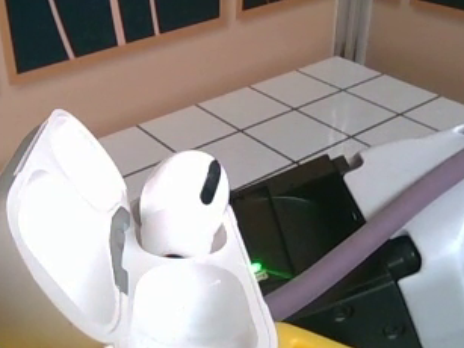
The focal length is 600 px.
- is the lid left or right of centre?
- Left
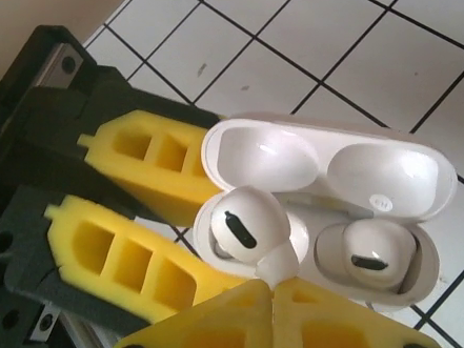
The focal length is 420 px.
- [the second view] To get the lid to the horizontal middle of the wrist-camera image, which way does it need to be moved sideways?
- Left
